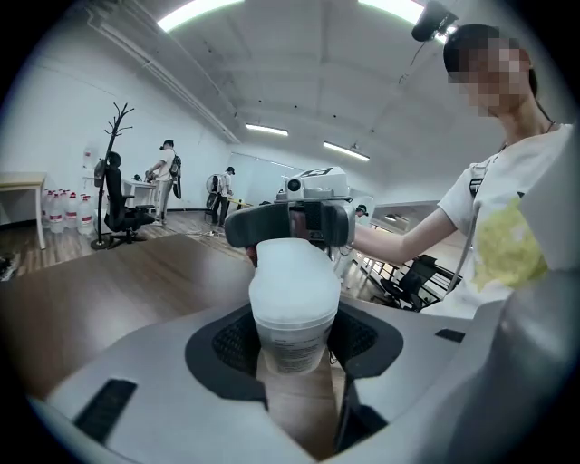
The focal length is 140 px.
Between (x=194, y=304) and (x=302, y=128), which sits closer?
(x=194, y=304)

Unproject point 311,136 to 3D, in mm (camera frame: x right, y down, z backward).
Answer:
(625, -2971, -3804)

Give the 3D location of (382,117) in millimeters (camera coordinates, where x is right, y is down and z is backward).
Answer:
(2002, -2483, -2151)

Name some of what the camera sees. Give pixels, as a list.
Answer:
- container (293, 298)

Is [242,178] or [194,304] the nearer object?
[194,304]

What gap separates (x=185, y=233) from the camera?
6.923ft

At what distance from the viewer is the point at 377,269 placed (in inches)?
130.94

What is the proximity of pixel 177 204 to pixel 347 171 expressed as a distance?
4981 mm

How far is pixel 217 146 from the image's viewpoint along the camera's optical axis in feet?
11.538

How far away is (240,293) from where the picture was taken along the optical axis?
16.18 inches

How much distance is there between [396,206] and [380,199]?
883 mm

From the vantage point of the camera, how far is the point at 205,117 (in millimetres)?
2466

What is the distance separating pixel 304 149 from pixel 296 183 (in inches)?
181.40

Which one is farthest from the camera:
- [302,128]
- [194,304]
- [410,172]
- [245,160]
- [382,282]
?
[245,160]

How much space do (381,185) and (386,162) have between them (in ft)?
2.492

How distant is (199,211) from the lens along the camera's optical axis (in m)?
3.740

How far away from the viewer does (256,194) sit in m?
4.208

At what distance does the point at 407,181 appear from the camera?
2765 millimetres
